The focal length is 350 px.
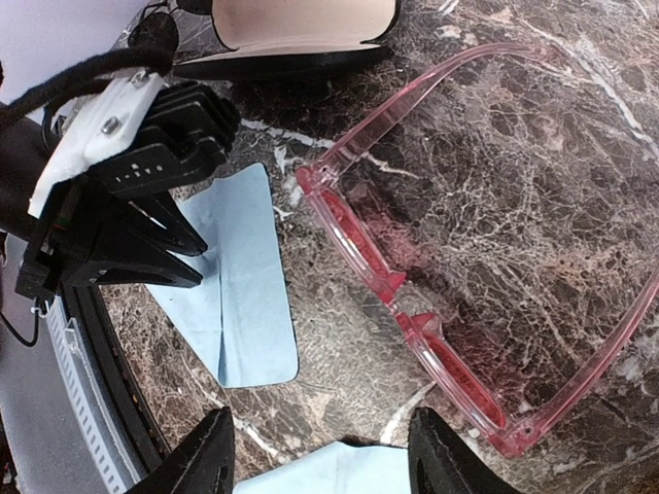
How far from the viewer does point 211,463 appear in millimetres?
76

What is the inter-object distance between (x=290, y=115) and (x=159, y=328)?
0.176 m

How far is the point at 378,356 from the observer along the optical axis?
161mm

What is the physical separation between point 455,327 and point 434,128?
0.329 ft

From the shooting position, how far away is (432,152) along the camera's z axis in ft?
0.551

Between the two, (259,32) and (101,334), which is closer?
(259,32)

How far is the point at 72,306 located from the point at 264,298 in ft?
0.860

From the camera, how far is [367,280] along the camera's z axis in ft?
0.433

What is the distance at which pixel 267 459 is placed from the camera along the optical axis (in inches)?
6.94

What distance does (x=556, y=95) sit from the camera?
141mm

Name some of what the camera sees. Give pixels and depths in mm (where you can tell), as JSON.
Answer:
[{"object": "red-pink sunglasses", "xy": [357, 239]}, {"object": "open case", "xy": [300, 26], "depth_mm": 212}]

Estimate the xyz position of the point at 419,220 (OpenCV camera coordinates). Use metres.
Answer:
(0.048, -0.013, 0.165)

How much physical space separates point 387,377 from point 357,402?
0.067ft

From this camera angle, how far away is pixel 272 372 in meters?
0.185

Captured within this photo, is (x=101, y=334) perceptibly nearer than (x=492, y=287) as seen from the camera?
No

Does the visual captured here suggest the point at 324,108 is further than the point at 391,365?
Yes

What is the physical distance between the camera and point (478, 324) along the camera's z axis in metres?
0.143

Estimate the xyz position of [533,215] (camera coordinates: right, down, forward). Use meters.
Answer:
(0.097, -0.015, 0.140)
